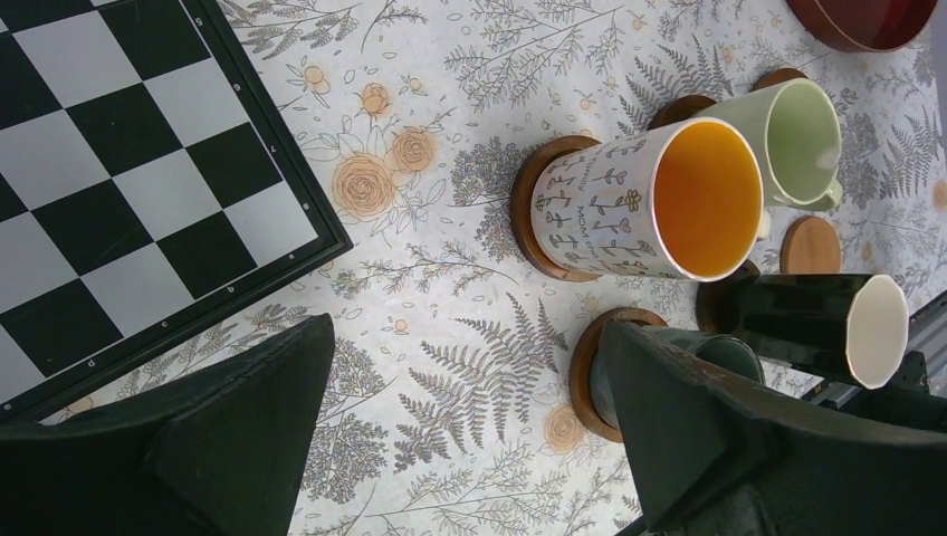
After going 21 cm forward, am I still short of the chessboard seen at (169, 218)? No.
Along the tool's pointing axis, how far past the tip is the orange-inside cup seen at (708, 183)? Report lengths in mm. 146 mm.
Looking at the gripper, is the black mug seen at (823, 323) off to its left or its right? Right.
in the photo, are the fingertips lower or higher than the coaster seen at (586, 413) Higher.
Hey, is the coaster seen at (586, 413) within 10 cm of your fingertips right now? No.
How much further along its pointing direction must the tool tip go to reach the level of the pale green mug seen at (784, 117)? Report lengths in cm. 23.9 cm.
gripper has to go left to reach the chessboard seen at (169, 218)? Yes.
